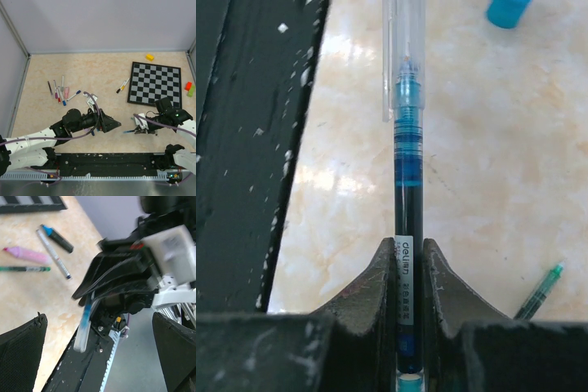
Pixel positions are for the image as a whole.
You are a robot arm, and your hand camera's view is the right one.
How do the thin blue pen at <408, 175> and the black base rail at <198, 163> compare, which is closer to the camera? the thin blue pen
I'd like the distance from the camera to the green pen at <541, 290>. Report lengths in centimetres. 23.8 cm
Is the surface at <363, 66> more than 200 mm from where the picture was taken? yes
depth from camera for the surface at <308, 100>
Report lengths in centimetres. 25.8 cm
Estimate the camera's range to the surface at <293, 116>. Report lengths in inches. 10.0 in
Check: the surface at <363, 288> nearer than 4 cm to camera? no
